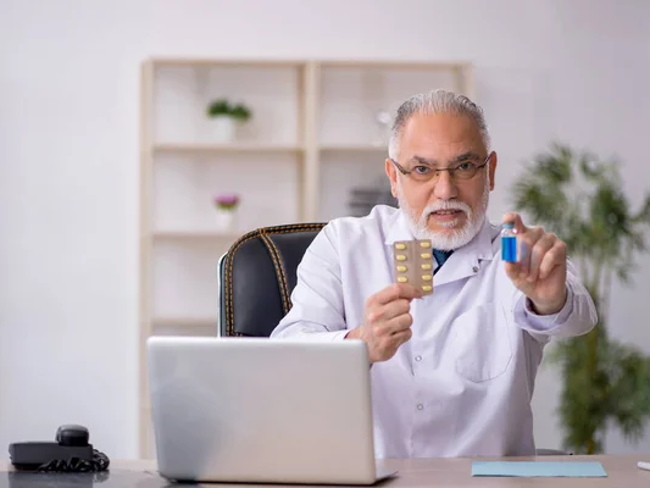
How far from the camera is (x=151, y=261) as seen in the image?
182 inches

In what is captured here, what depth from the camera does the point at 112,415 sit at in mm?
4800

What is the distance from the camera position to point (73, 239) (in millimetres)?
4779

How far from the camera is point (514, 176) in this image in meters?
4.96

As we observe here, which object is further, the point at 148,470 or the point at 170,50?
the point at 170,50

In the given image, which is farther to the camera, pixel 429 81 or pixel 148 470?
pixel 429 81

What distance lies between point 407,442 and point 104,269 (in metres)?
2.90

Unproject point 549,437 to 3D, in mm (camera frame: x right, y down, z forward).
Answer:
(1060, 913, 4982)

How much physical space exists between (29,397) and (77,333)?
354mm

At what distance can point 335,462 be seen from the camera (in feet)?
4.85

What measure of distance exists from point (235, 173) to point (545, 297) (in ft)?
10.1

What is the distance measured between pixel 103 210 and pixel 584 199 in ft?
7.25

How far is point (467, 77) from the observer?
15.3 feet

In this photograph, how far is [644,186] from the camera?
5.07 meters

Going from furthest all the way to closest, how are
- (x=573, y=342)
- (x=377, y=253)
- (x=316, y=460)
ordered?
(x=573, y=342)
(x=377, y=253)
(x=316, y=460)

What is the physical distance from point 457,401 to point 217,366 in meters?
0.80

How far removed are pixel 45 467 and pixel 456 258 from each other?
995 mm

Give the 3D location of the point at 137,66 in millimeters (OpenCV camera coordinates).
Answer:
(-857, -809, 4794)

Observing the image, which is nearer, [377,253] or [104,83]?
[377,253]

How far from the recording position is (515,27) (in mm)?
5000

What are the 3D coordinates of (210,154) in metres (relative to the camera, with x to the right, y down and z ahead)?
(-0.52, -0.41, 4.81)

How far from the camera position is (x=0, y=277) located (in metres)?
4.75

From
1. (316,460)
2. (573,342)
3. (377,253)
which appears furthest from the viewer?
(573,342)
